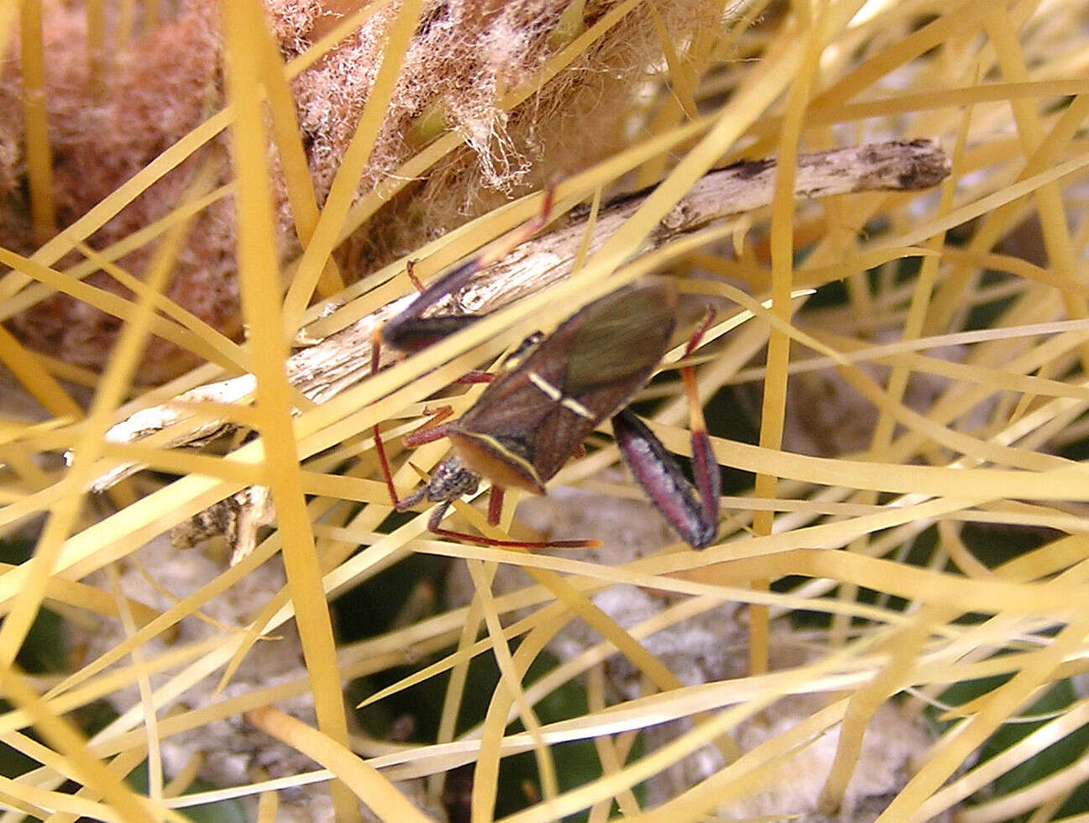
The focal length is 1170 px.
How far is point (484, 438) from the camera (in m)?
0.063
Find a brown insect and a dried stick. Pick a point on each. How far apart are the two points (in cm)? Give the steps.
Brown insect: pixel (563, 406), depth: about 6.3 cm
Dried stick: pixel (545, 271), depth: about 6.2 cm
Difference in the image plane: about 0.7 cm
Depth difference = 6.3 - 6.2 = 0.1 cm
Straight-line distance = sqrt(difference in the image plane^2 + depth difference^2) = sqrt(0.7^2 + 0.1^2) = 0.7 cm
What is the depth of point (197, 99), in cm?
7.1
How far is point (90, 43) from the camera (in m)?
0.071
